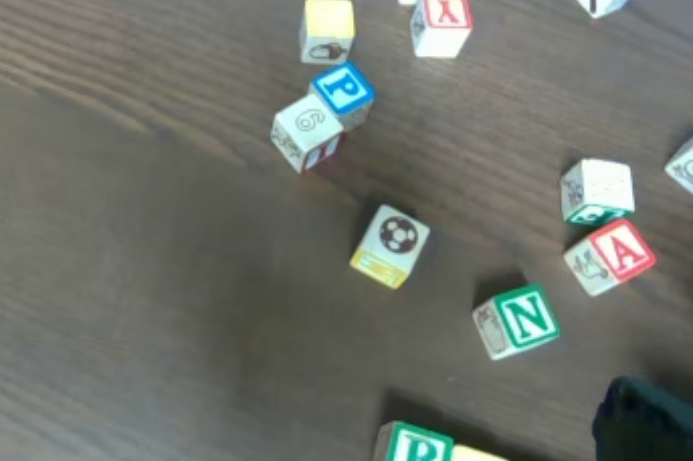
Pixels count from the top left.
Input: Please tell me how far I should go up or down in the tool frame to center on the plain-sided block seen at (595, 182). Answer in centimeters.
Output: Go 10 centimetres down.
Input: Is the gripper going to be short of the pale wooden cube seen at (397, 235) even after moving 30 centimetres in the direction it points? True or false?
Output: False
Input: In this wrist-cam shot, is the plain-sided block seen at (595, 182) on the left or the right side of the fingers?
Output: Hmm, right.
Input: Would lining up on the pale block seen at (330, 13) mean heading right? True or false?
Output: True
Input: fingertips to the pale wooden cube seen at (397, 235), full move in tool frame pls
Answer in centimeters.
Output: The gripper should go 7 centimetres right, 11 centimetres down and 24 centimetres forward.
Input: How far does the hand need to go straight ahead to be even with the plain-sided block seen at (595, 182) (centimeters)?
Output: It's 27 centimetres.
